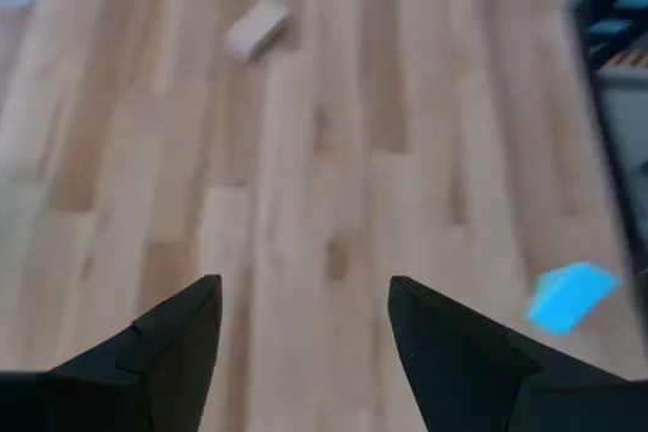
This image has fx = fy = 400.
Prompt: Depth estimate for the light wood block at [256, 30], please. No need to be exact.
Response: 0.37 metres

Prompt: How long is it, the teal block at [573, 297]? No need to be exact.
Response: 0.06 metres

